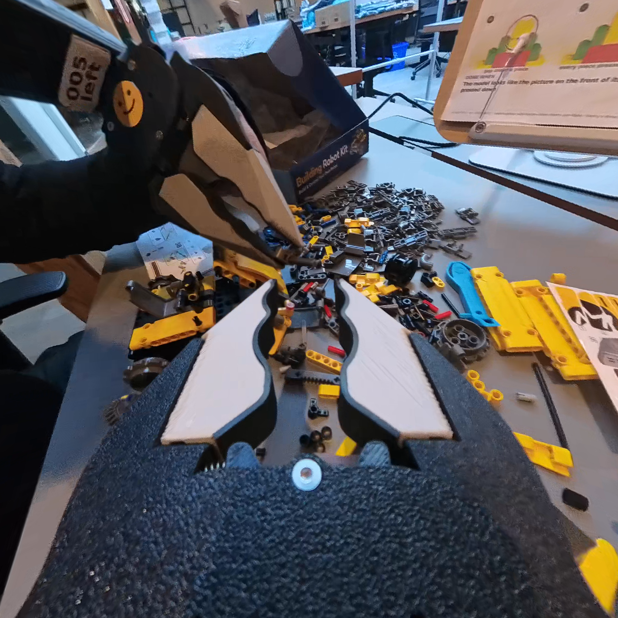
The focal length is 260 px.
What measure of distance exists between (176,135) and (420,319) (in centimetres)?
23.2

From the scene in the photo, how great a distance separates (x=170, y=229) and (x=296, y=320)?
0.29 m

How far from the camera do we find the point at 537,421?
17.1 centimetres

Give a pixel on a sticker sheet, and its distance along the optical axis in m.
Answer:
(588, 321), 0.196 m

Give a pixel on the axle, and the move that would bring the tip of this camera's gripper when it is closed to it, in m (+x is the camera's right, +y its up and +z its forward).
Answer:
(306, 262), offset (-0.001, 0.018, 0.023)

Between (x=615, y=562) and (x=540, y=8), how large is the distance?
1.602 ft

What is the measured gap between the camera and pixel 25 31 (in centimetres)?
11.6

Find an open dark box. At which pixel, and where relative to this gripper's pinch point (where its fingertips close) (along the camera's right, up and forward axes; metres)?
(301, 117), offset (-0.015, 0.350, 0.340)

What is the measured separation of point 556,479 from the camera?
5.93 inches

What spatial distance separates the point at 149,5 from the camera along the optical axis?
3.02 meters

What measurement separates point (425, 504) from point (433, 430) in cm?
2.0

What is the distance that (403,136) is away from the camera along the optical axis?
21.34 inches

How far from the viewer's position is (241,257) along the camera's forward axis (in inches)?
9.06

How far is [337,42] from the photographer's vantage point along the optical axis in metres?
2.77

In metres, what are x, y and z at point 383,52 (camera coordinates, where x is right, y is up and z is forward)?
(0.812, 2.794, 2.826)

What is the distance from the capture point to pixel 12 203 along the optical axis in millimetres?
288

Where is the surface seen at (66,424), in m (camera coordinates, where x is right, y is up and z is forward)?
(-0.209, -0.099, 0.224)

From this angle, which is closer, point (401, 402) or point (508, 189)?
point (401, 402)

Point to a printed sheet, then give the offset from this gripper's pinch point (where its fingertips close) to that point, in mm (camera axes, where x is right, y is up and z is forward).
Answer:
(535,67), offset (258, 262, 143)

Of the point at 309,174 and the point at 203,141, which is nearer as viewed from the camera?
the point at 203,141

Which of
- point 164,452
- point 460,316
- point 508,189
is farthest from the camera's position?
point 508,189
